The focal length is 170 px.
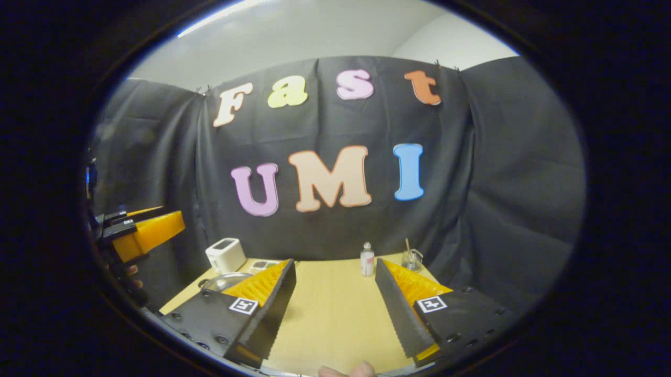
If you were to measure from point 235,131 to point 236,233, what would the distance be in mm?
692

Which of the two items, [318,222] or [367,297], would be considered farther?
[318,222]

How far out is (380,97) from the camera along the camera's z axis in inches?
29.55

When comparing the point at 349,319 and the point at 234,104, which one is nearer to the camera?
the point at 349,319

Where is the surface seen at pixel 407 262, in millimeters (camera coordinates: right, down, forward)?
(317, 357, 648)

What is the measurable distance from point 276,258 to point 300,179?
549mm

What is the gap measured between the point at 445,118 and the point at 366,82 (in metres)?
0.515

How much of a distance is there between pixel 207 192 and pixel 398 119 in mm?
1193

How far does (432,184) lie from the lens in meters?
0.791

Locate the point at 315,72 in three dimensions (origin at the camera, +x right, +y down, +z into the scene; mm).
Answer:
(-121, -799, 738)

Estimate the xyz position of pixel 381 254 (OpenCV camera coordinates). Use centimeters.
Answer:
(25.1, 38.6, 84.7)

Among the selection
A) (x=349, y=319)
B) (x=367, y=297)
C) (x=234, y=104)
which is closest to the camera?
(x=349, y=319)

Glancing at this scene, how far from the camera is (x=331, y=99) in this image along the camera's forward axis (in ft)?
2.505

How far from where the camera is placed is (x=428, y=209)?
0.795m

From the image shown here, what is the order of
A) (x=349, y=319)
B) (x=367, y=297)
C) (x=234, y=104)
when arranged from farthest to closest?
(x=234, y=104)
(x=367, y=297)
(x=349, y=319)

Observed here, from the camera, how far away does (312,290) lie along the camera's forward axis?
1.845 feet

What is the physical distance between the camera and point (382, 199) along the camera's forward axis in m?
0.819

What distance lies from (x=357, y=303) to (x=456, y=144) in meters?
0.999

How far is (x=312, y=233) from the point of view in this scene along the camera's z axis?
33.47 inches

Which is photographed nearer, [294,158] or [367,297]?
[367,297]

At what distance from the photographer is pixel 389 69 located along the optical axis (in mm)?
719

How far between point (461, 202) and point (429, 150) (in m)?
0.413

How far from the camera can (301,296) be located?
0.518 m
